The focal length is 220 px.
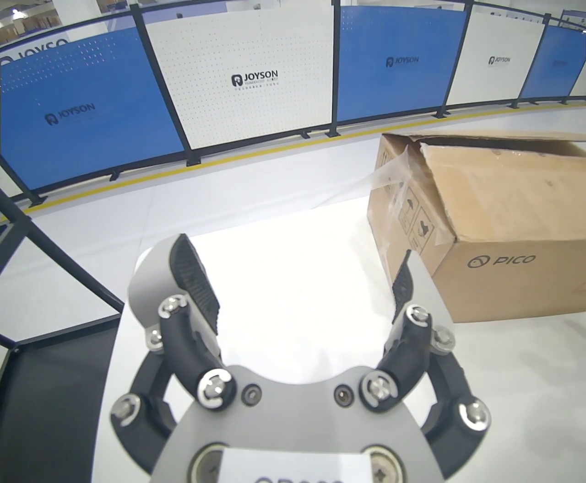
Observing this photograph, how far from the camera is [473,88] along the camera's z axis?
8.488 ft

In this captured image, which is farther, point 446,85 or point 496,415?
point 446,85

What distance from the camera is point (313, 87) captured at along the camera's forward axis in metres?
2.063

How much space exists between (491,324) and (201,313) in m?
0.362

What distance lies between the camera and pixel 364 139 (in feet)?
7.605

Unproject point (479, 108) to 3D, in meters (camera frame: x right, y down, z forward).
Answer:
(2.535, -1.886, 2.877)

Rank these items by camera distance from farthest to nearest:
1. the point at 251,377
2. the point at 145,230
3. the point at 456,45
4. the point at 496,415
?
the point at 456,45
the point at 145,230
the point at 496,415
the point at 251,377

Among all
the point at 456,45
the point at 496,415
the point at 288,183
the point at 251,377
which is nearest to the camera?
the point at 251,377

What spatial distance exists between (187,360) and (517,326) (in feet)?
1.300

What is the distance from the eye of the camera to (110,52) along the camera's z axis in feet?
4.631

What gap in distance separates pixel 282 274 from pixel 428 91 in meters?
3.204

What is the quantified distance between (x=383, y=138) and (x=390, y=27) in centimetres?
256.4

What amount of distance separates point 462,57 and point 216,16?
2628 mm

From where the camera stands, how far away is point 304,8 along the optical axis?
5.332ft

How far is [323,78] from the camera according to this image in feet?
6.702

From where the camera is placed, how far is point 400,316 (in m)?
0.085

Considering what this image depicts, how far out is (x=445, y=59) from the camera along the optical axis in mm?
2257

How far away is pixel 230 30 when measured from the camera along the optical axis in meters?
1.579

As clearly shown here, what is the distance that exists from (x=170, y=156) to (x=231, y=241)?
2104 mm

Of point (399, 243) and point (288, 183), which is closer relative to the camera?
point (399, 243)

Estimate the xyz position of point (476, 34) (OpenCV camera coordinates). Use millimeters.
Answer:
(1968, -2295, 2116)

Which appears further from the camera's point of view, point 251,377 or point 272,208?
point 272,208

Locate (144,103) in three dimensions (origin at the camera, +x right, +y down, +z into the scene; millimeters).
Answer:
(-1255, -1123, 1690)
